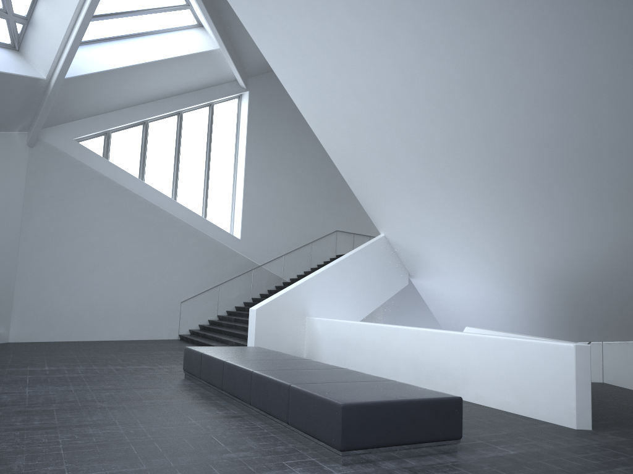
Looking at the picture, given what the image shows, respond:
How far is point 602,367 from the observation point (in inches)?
478

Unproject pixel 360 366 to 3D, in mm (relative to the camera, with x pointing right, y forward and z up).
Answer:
(949, 11772, -2781)

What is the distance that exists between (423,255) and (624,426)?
9213 millimetres

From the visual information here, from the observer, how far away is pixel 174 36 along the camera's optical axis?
1769 cm

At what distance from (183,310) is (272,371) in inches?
494

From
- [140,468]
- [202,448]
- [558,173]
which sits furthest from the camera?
[558,173]

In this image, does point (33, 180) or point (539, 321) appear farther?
point (33, 180)

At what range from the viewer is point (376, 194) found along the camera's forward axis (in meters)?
15.4

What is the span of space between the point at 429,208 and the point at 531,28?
6789mm

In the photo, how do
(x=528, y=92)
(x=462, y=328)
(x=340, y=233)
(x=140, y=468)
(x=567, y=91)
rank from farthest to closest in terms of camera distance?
(x=340, y=233) → (x=462, y=328) → (x=528, y=92) → (x=567, y=91) → (x=140, y=468)

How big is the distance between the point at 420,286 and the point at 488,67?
1173cm

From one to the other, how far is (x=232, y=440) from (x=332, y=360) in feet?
23.6

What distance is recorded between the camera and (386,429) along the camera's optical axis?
532 centimetres

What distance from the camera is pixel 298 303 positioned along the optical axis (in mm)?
14084

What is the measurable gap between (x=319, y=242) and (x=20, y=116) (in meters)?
12.5

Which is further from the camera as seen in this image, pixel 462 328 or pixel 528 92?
pixel 462 328

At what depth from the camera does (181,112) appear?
784 inches

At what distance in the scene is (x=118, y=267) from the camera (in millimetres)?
17463

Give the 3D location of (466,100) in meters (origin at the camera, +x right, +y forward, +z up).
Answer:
(2.49, 9.11, 2.26)

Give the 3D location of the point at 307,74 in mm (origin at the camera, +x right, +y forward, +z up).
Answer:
(-208, 12722, 3780)

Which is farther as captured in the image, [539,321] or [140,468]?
[539,321]

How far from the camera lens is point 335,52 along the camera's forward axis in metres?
11.0

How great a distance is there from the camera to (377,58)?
10100 millimetres
